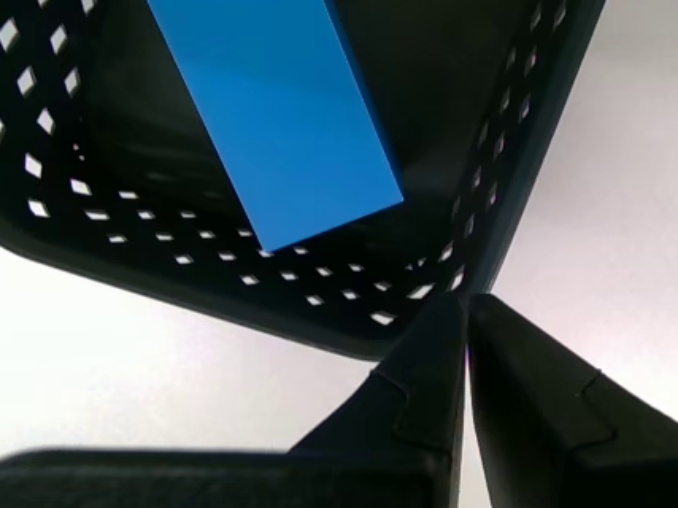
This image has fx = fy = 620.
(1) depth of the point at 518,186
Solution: 5.5 in
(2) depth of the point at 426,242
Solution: 7.9 in
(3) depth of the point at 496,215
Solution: 5.7 in
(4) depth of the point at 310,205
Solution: 6.1 in
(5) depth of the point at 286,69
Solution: 5.7 in
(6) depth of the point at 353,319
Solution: 6.4 in
